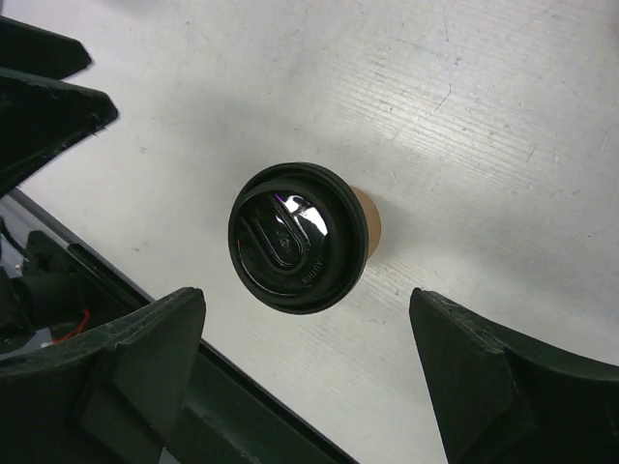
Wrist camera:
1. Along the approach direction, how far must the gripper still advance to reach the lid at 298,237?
0.048 m
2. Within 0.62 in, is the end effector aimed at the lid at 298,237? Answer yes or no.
no
